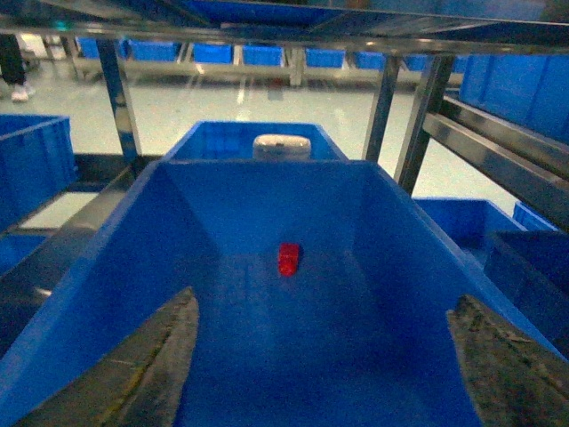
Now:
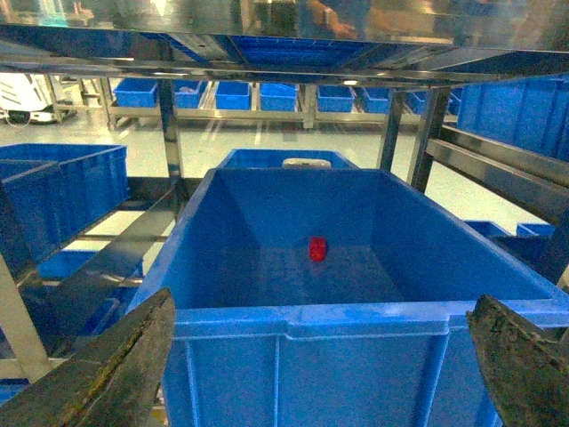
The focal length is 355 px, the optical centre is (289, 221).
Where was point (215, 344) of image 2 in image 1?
out of view
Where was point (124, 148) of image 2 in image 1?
[66, 119]
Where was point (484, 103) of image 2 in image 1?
[493, 70]
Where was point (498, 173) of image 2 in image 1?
[509, 166]
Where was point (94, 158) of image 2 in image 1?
[21, 137]
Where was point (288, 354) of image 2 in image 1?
out of view
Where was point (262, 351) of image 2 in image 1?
out of view
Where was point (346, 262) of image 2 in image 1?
[322, 276]
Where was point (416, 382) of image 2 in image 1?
out of view
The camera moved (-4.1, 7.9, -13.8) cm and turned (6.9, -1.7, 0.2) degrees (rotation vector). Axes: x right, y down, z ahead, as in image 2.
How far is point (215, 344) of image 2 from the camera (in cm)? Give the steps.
Match in image 1: out of view, so can't triangulate
Estimated depth: about 25.9 cm
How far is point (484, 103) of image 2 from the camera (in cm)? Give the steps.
Match in image 1: (493, 70)
Lens distortion: small
Without the rotation = (493, 70) rotated by (-6.9, 1.7, -0.2) degrees = (498, 115)
Parallax in x = 498 - 484 = 14 px
Pixels from centre = 498 - 289 = 209 px
Depth = (focal length * move right - pixels from centre * move ahead) / parallax = (355 * (-4.1) - 209 * (-13.8)) / 14 = (-1455.5 - (-2884.2)) / 14 = 1428.7 / 14 = 102.0 cm
